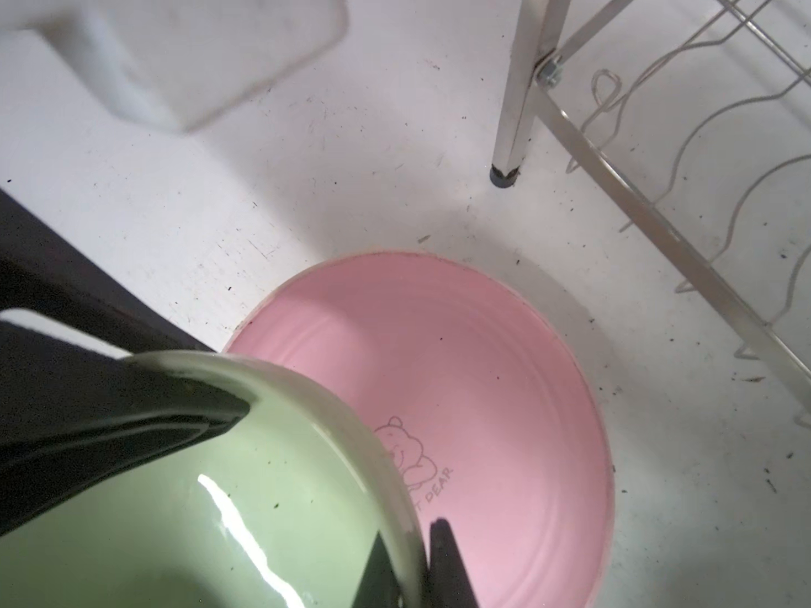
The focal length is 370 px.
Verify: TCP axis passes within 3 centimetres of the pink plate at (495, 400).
No.
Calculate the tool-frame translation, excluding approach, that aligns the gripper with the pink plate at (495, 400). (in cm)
Right: 4.3 centimetres and down: 3.0 centimetres.
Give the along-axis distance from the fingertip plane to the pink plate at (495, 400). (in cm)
Approximately 9.2 centimetres.
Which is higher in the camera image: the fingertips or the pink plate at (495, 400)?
The pink plate at (495, 400).
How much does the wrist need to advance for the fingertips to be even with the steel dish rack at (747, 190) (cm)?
Approximately 15.6 centimetres.
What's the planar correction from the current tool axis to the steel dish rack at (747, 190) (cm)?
Right: 19.0 centimetres and up: 5.7 centimetres.
